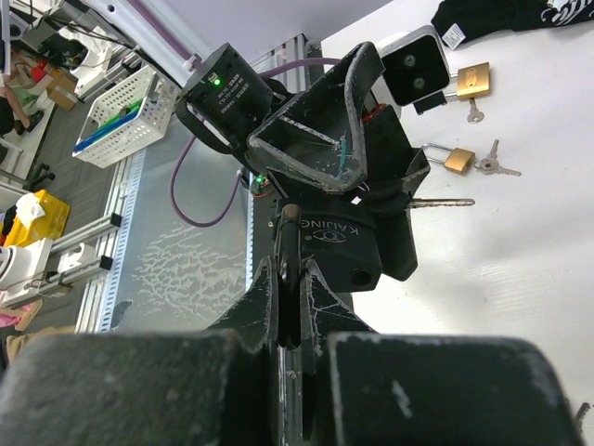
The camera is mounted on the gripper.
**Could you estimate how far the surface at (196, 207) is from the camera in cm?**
about 71.1cm

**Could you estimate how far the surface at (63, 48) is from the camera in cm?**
about 120.8cm

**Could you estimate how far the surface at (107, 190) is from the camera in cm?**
about 270.3cm

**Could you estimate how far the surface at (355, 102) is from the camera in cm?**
about 19.5cm

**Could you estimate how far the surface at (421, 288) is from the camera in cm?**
about 42.5cm

